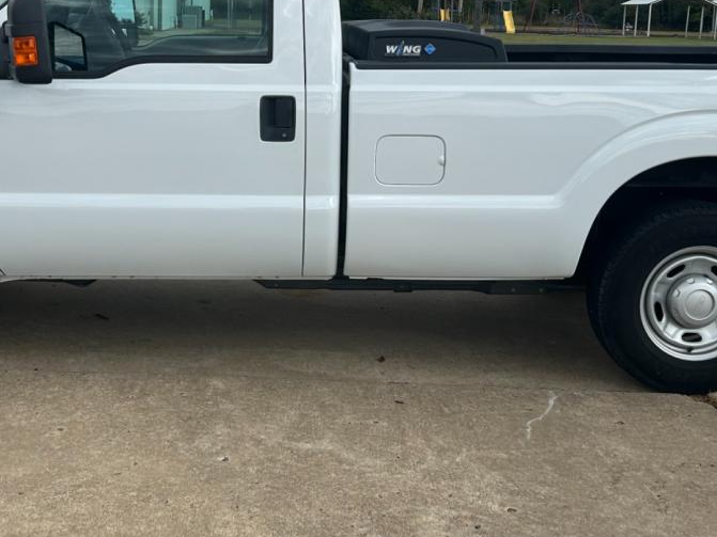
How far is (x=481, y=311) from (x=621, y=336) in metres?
1.59

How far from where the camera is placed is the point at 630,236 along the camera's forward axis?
5.16 m

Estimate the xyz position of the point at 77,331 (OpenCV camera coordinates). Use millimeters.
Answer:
(-1348, 302, 5900)

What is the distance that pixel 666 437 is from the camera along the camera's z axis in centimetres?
488

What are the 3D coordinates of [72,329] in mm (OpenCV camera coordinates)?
(-1383, 294, 5937)

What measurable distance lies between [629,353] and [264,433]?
1608 mm

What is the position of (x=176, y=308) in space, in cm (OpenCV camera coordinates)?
(-94, 20, 640)

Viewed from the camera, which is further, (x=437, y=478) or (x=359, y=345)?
(x=359, y=345)

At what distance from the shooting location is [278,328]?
6156 mm

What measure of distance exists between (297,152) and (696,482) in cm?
192

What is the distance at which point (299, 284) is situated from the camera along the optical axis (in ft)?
17.1

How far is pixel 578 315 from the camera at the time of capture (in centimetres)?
681

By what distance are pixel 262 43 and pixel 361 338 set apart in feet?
5.74

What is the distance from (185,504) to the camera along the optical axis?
4.04 m

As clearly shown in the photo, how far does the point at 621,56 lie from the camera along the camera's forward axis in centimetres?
627

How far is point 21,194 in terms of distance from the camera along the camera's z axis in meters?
4.89

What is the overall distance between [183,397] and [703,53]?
3103 millimetres

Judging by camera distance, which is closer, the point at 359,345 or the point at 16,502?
the point at 16,502

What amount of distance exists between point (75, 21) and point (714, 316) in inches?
114

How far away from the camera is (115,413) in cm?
482

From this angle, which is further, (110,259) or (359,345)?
(359,345)

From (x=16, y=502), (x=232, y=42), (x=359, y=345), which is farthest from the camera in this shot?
(x=359, y=345)

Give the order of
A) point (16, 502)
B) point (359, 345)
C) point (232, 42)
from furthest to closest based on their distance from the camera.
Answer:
1. point (359, 345)
2. point (232, 42)
3. point (16, 502)
